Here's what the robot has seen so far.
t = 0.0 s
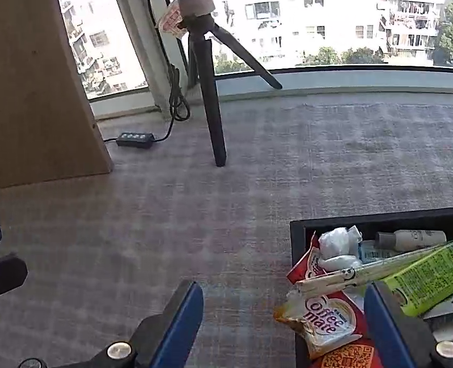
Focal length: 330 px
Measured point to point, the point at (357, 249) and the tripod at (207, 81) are 24.4 cm apart.
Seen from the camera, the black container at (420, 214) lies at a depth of 25.7 cm.
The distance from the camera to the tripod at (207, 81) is 36.5 cm.
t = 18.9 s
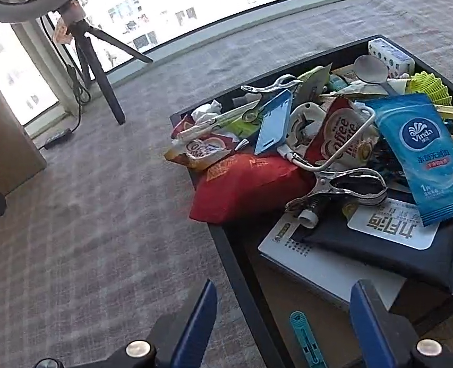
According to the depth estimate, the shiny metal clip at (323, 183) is 24.2 cm from the camera.
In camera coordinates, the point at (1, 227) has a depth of 47.9 cm.
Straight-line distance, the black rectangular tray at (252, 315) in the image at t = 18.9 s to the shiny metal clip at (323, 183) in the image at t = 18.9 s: 11.4 cm.
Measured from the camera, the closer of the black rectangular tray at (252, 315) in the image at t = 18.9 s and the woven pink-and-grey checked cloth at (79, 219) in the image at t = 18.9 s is the black rectangular tray.
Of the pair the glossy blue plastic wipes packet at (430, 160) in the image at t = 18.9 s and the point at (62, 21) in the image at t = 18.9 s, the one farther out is the point at (62, 21) in the image at t = 18.9 s.
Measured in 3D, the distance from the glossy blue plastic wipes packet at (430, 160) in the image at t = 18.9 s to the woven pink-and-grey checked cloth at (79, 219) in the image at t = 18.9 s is 41.2 cm.
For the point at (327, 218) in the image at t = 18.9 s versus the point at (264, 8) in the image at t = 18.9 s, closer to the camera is the point at (327, 218) in the image at t = 18.9 s.
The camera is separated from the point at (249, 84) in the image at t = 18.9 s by 39.9 cm.
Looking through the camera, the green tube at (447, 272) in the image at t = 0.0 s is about 22.2 cm away.
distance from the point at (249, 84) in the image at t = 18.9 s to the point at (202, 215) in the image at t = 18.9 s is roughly 19.8 cm
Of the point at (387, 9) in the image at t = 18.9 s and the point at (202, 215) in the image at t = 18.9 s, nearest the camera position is the point at (202, 215) in the image at t = 18.9 s.
